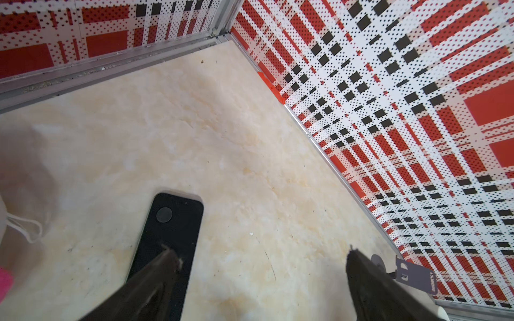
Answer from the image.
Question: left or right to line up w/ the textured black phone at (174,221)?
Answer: It's left for the textured black phone at (174,221).

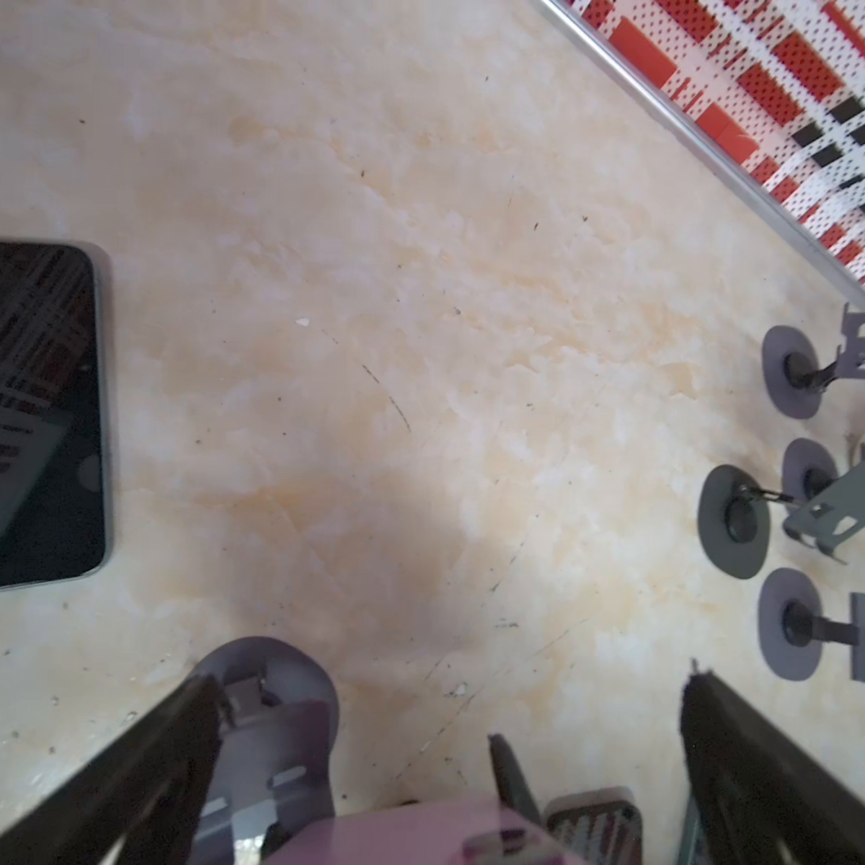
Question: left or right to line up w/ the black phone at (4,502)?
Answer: It's left for the black phone at (4,502).

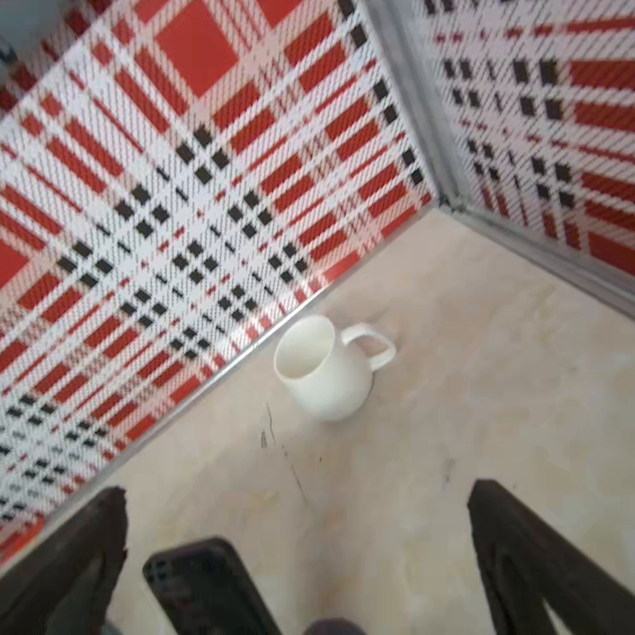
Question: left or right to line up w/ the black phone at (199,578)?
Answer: It's left for the black phone at (199,578).

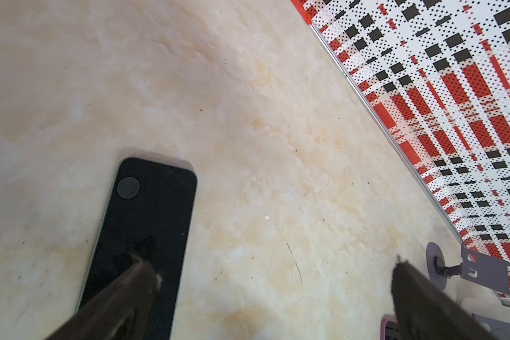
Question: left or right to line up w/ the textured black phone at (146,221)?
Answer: It's left for the textured black phone at (146,221).

